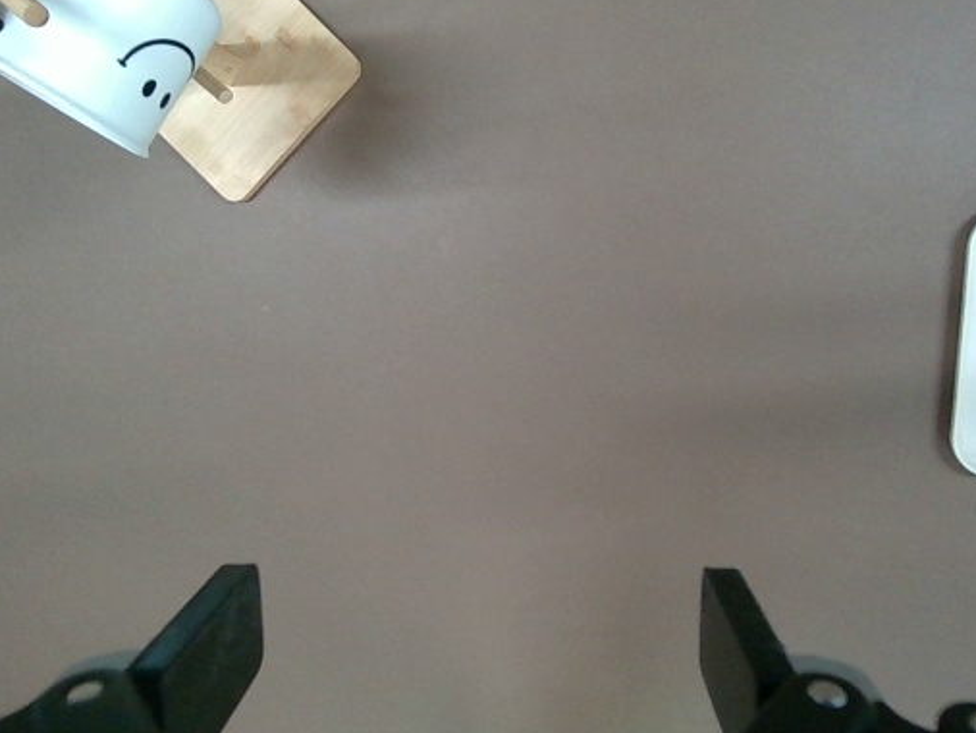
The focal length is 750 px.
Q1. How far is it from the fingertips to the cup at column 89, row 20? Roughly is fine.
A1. Approx. 13 inches

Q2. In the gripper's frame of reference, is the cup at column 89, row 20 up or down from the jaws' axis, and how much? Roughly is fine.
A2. Up: 7 inches

